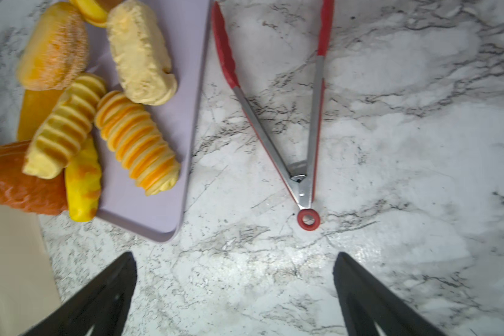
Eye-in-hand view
The distance separating the small ridged bun located at (129, 131) from the fingertips is twenty-two centimetres.
